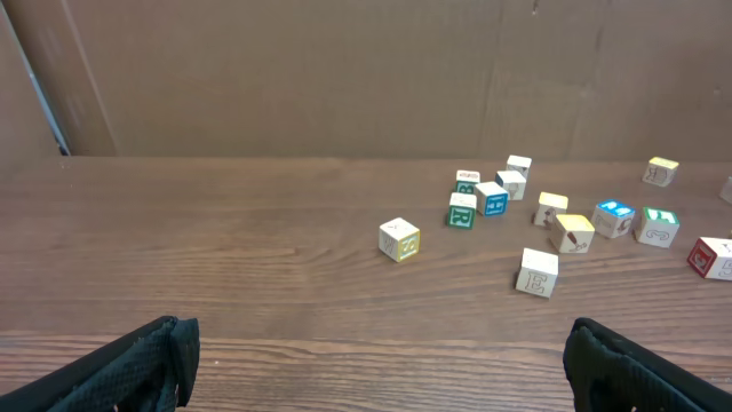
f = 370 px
Input: Estimate how far the butterfly cube at pixel (x=613, y=215) sits to the left or right of the gripper tips.
Output: right: 273 mm
Input: Hey, is the white printed cube at pixel (x=397, y=232) within 150 mm of your fingertips right now? Return a boolean.
Output: false
Input: Is the cream cube at pixel (x=553, y=201) leftwards compared to the claw? Return a boolean.
Output: false
Input: Could you estimate how far the cream cube at pixel (x=553, y=201) is from the camera?
Output: approx. 432 mm
